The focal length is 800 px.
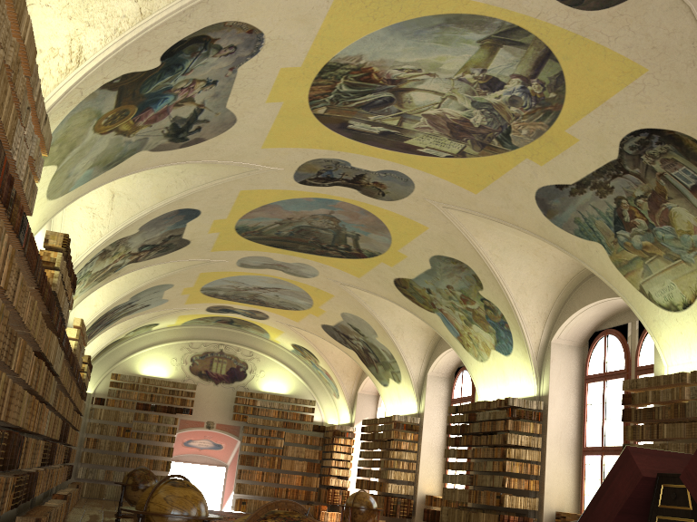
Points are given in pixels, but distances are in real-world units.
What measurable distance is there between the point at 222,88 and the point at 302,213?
7319 millimetres

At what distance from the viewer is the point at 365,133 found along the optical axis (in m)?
14.1

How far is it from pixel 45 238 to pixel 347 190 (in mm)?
6597

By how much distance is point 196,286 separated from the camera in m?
26.3

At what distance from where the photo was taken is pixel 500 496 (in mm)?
17869

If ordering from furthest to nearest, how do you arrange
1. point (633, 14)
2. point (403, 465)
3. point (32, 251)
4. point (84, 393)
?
point (84, 393) → point (403, 465) → point (633, 14) → point (32, 251)

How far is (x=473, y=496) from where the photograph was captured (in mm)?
19106

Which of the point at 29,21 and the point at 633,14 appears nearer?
the point at 29,21

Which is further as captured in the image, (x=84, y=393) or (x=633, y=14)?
(x=84, y=393)

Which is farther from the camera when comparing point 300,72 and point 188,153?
point 188,153

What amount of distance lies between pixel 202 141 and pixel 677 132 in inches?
291

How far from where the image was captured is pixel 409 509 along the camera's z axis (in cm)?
2485

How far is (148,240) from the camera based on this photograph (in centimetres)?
1850

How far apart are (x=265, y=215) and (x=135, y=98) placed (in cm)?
841

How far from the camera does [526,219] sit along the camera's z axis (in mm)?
15469

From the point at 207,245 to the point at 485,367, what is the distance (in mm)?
7955

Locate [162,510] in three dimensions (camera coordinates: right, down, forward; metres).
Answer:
(-2.23, 3.00, 9.65)

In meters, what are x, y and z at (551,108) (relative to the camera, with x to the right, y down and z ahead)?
(3.05, -2.30, 12.10)

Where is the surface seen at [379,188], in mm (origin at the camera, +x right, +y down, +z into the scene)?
(646, -1501, 16561)

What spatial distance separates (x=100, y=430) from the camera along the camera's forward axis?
3154 cm

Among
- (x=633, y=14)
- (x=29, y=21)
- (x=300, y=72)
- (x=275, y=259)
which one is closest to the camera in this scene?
(x=29, y=21)

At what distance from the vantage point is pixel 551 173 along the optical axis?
1375 cm

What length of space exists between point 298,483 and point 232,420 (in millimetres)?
3778
